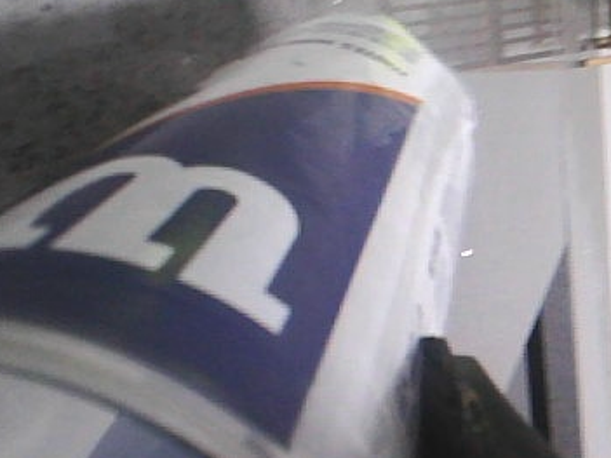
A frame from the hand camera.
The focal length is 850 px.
For this image, determine the depth of the spot at (x=220, y=244).
=> 4.1 inches
Tell me the distance from the viewpoint to the spot at (x=458, y=350).
=> 19.1 inches
Can you estimate how far the spot at (x=220, y=244) is from the spot at (x=195, y=58)?
=> 5.5 inches
